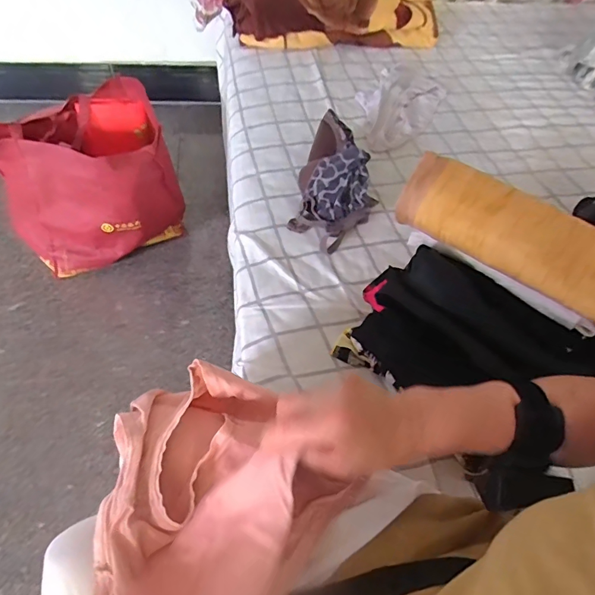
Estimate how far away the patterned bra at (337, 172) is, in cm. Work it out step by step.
Edge pixels: (336, 114), (291, 230)
True span ≈ 20.5 cm
Span in the image = √((336 − 291)² + (230 − 114)²) = 124 px
Focal length ≈ 420 px
Distance from the camera = focal length × true span / span in the image = 420 × 20.5 / 124 = 69.4 cm
